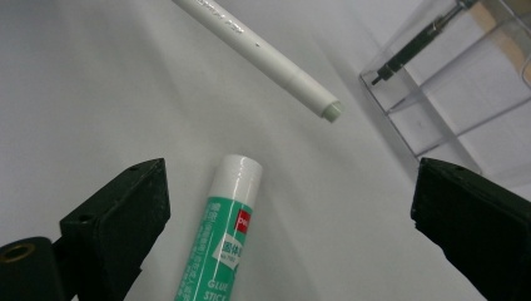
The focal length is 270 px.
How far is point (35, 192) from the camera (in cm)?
13.6
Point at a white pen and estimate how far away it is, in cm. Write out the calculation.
Location: (234, 34)
Opposite edges: (251, 63), (267, 44)
Size in the image = √((267 - 251)² + (63 - 44)²) = 25 px
Actual size ≈ 1.2 cm
Depth = focal length × actual size / size in the image = 270 × 1.2 / 25 = 13.0 cm
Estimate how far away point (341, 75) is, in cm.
23.1
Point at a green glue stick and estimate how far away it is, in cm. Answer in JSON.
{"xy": [207, 281], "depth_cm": 11.9}
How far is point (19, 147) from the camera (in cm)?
14.2
